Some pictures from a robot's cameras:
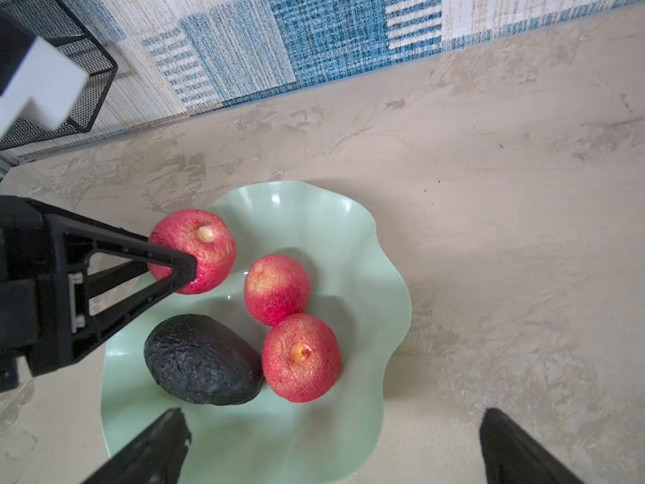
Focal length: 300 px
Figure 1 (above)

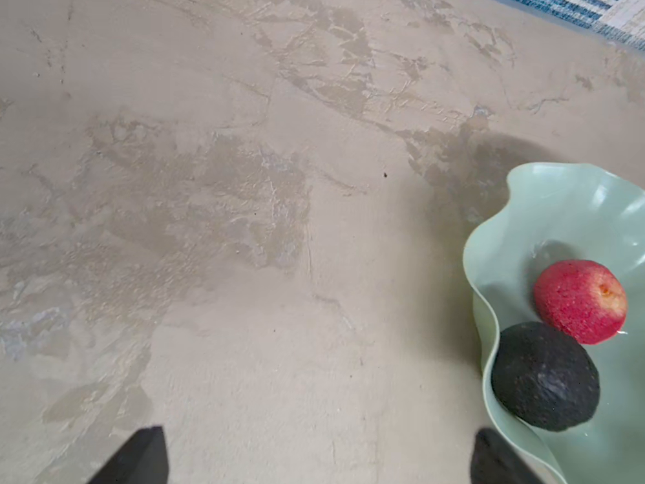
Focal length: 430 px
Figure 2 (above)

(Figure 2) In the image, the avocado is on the right.
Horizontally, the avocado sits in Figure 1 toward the left.
